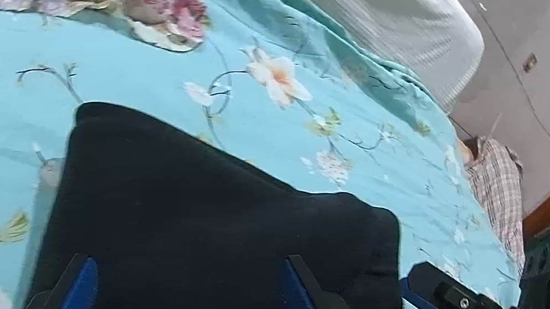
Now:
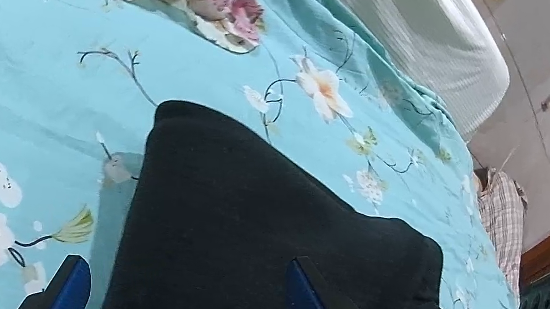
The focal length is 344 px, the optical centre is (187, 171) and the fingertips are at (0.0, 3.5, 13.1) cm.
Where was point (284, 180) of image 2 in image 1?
[201, 165]
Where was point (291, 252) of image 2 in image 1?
[214, 236]
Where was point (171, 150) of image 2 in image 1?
[86, 149]
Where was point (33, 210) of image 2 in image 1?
out of view
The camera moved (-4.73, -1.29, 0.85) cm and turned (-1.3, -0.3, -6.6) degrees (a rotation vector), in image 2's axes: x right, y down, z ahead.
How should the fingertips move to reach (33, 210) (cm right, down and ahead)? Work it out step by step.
Match in image 1: out of view, so can't triangulate
Depth by eye ≈ 17.4 cm
Right of the camera ≈ -8.4 cm
Down from the camera ≈ 2.1 cm
Offset = (right, down, depth) - fingertips = (-8.4, 2.1, 17.4) - (0.0, 3.5, 13.1) = (-8.4, -1.4, 4.3) cm
Would the fingertips close on that exact spot? no
